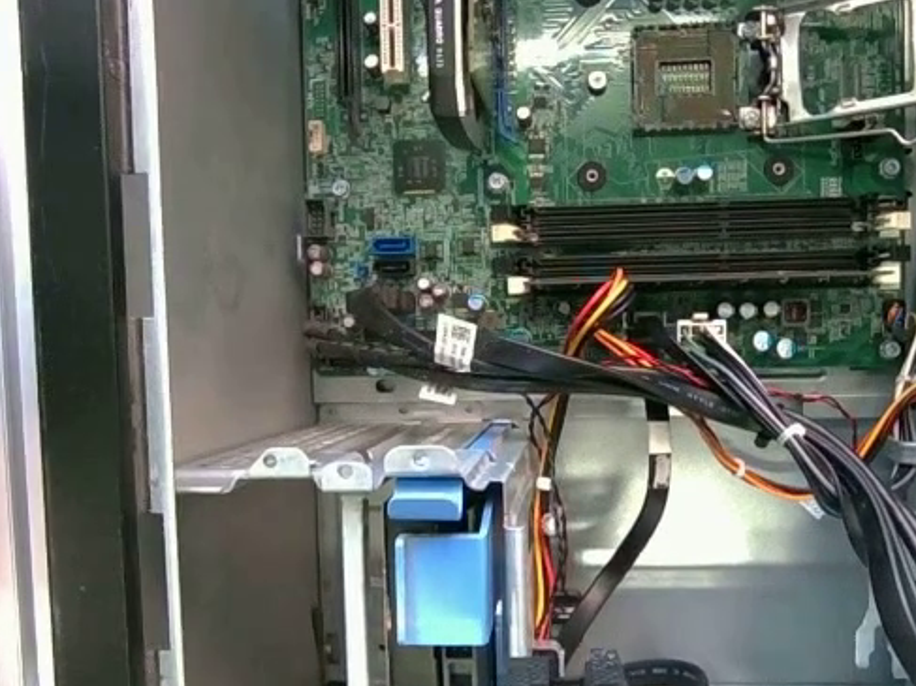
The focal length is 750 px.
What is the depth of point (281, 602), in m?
0.286
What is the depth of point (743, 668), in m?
0.326
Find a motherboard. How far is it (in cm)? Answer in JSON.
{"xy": [670, 111], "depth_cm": 29.9}
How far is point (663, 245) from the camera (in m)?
0.297
